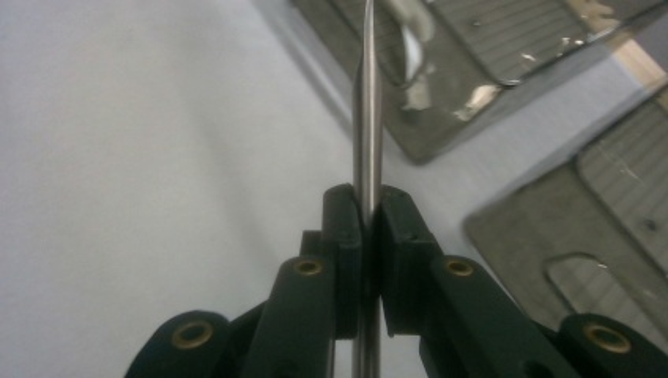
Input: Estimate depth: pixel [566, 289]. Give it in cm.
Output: ~15.3 cm
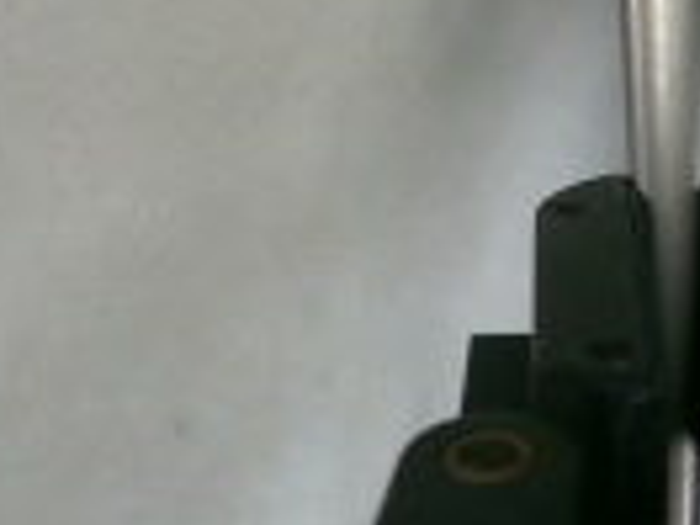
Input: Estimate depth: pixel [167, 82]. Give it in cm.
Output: ~14.1 cm
